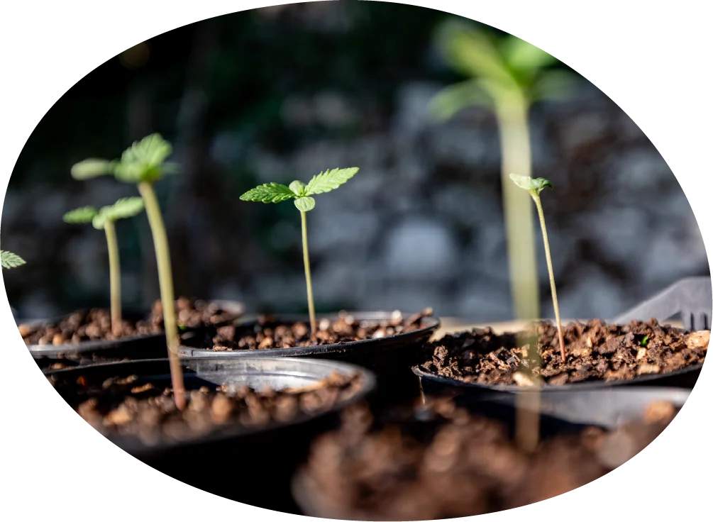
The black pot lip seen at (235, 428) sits thirty-one centimetres from the camera.
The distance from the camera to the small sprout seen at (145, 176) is thirty-one centimetres.
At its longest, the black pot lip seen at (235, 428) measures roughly ten centimetres.
